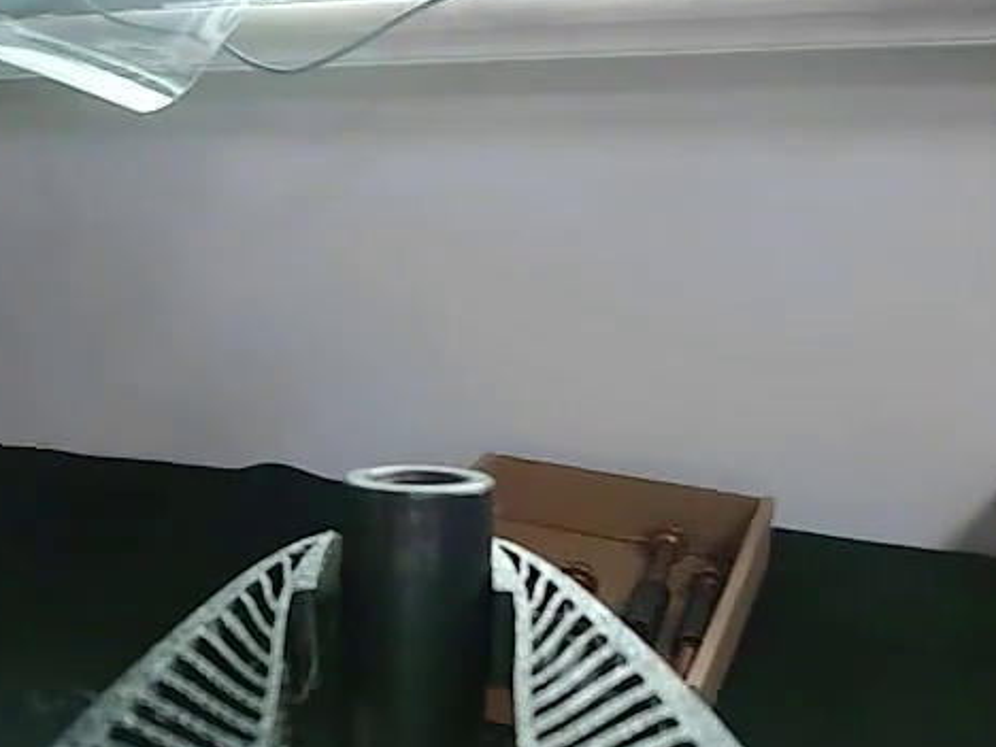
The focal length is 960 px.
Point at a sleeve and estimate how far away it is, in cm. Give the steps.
Pixel: (413, 618)
Opposite edges: (343, 623), (490, 623)
Span in the image = 490 − 343 = 147 px
Physical span ≈ 1.9 cm
Depth = focal length × physical span ÷ span in the image = 960 × 1.9 ÷ 147 = 12.4 cm
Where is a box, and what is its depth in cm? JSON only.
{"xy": [711, 543], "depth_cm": 50.3}
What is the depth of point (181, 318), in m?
0.611
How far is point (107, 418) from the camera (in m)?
0.665
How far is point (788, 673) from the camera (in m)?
0.422
